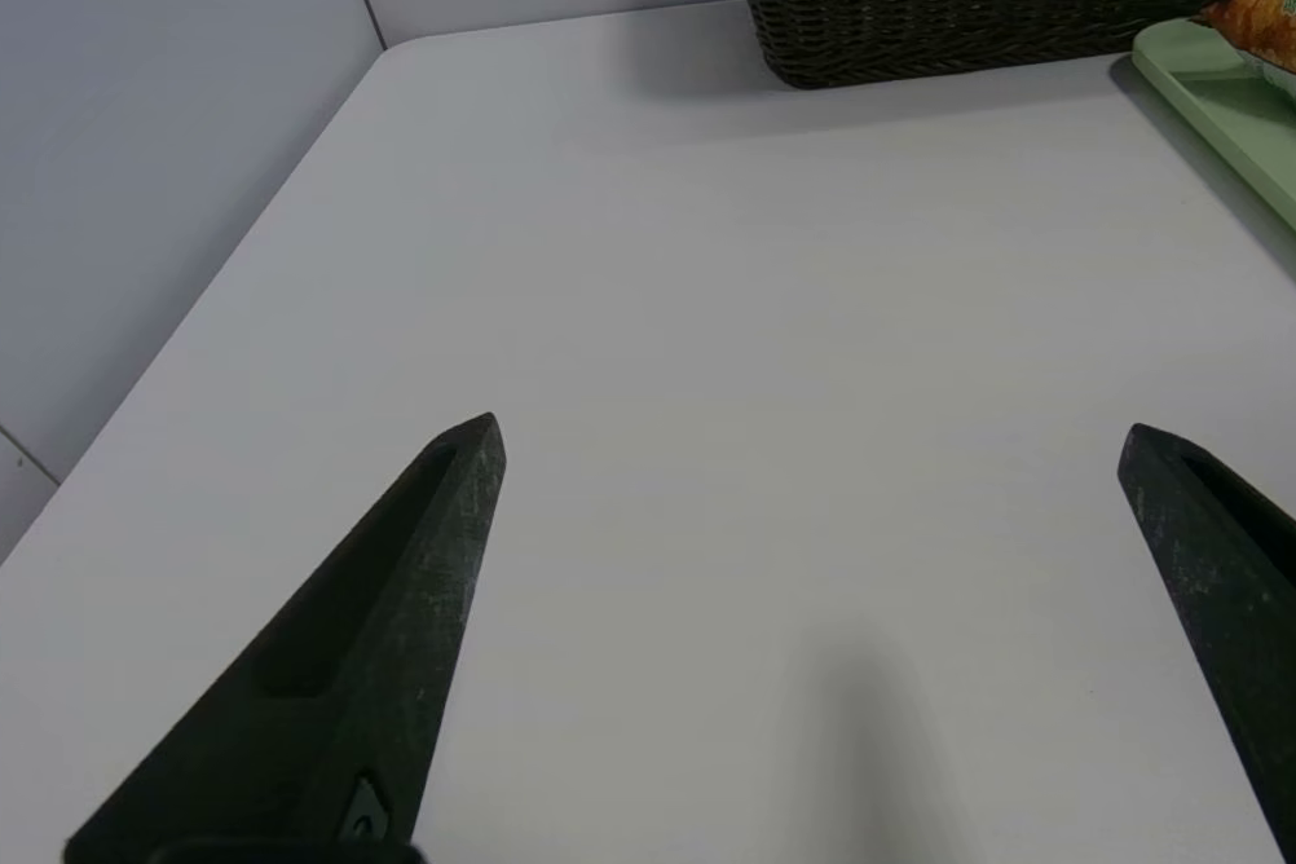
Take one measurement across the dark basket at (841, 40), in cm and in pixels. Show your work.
Real size ≈ 19.2 cm
Edges: (759, 42), (1131, 42)
Size in pixels = 1131 - 759 = 372 px
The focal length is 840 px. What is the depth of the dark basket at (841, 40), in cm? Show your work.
Distance from the camera = focal length · real size / size in pixels = 840 · 19.2 / 372 = 43.4 cm
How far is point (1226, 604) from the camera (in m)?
0.095
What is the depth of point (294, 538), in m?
0.248
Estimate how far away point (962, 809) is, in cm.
17.2
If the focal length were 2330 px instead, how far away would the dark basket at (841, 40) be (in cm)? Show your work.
Distance from the camera = focal length · real size / size in pixels = 2330 · 19.2 / 372 = 120.3 cm
